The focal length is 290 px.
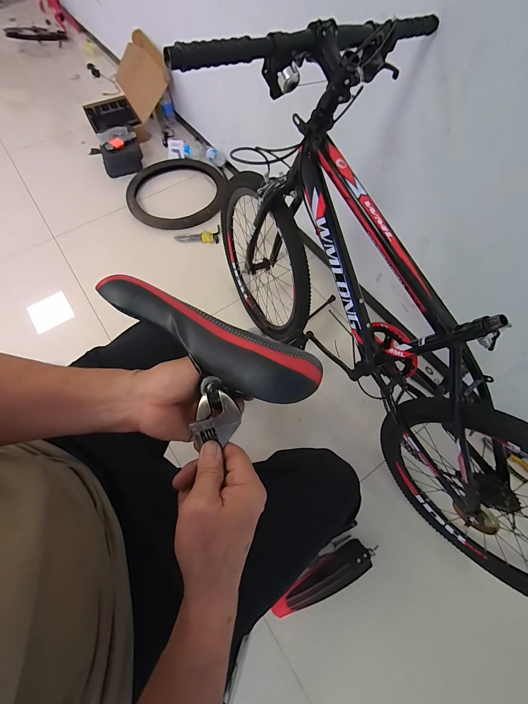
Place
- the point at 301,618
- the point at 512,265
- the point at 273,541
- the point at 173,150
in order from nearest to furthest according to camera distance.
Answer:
the point at 273,541 < the point at 512,265 < the point at 301,618 < the point at 173,150

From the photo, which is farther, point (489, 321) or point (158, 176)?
point (158, 176)

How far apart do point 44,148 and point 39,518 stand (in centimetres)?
259.1

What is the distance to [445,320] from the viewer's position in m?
0.510

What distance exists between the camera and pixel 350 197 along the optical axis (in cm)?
53.6

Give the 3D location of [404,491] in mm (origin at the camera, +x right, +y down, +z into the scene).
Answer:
(421, 418, 873)

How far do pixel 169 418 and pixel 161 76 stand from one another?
1917 millimetres

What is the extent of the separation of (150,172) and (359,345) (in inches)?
58.10

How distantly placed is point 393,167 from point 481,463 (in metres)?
0.766

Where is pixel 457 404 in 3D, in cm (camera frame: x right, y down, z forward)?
(36.2, 9.9, 54.4)

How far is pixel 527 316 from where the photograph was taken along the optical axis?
2.409 ft

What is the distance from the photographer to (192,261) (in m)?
1.399

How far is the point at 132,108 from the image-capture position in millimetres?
1672

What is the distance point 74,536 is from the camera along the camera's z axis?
0.262 metres

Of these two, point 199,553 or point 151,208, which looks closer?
point 199,553

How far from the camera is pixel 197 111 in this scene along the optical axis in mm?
1575

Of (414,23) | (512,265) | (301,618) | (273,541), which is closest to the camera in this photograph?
(273,541)

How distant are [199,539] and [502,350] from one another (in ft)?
3.049

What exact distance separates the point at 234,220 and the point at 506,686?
1.586 metres

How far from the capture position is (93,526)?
0.301 meters

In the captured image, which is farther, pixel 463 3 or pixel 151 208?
pixel 151 208

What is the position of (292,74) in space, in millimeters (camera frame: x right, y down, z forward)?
(43, -417, 437)

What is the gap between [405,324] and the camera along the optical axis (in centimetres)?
101.7
